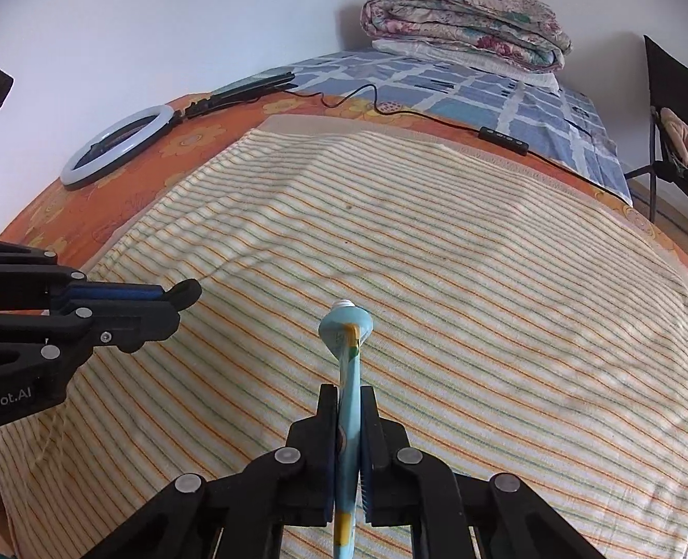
### Is the point at 201,439 or is the point at 205,332 the farther one from the camera?
The point at 205,332.

### am i right that the point at 444,280 is further from camera than the point at 258,99
Nope.

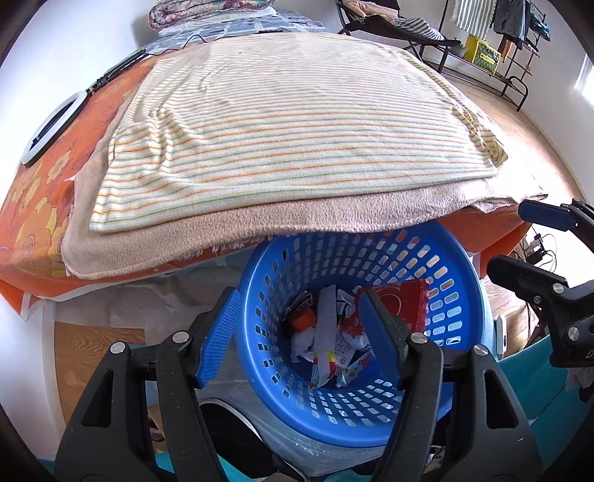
### Is the point at 365,252 or is the point at 172,191 the farther one from the camera?
The point at 365,252.

### am i right that the point at 336,58 is further from camera than the point at 374,87
Yep.

